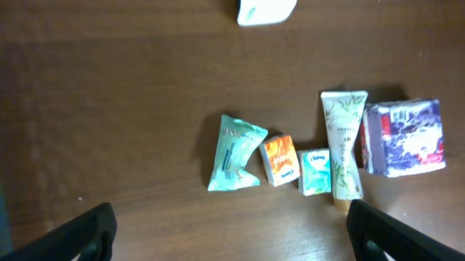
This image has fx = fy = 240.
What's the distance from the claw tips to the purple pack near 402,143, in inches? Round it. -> approximately 16 in
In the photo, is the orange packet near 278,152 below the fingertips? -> no
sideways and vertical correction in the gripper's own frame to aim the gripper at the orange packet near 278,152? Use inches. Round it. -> 3 in to the right; 5 in down
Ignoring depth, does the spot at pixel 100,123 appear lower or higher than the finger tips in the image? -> higher
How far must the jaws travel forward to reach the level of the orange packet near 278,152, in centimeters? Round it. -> approximately 26 cm
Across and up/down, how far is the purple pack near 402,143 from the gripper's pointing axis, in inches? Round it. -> 11 in to the right; 5 in down
